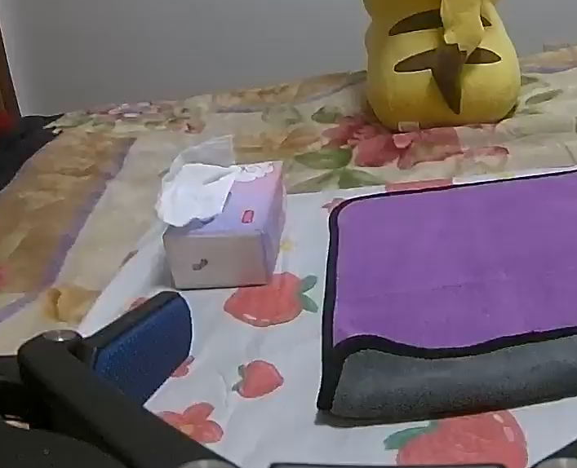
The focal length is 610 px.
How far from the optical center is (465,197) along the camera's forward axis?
23.98 inches

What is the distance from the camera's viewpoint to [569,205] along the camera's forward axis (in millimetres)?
556

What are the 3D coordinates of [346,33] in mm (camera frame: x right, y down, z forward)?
(168, -611, 1775)

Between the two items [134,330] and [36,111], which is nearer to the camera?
[134,330]

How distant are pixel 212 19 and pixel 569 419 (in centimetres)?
170.2

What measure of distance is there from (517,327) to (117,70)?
1753 millimetres

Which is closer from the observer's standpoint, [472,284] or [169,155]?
[472,284]

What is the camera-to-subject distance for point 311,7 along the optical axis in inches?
68.83

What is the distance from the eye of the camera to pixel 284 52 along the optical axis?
5.977 ft

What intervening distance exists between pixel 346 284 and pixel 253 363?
115mm

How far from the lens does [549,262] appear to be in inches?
18.76

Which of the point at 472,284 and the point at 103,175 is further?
the point at 103,175

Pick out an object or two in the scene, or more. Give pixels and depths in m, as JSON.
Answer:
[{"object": "purple towel", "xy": [492, 262], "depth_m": 0.492}, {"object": "tissue box", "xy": [226, 236], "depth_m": 0.513}]

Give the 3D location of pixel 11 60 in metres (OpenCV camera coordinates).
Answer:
(-0.987, -0.563, 1.903)

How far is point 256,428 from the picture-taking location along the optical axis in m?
0.376

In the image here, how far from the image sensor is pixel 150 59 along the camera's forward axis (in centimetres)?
186.7

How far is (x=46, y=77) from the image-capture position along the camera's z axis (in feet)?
6.307

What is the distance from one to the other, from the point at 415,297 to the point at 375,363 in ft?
0.352
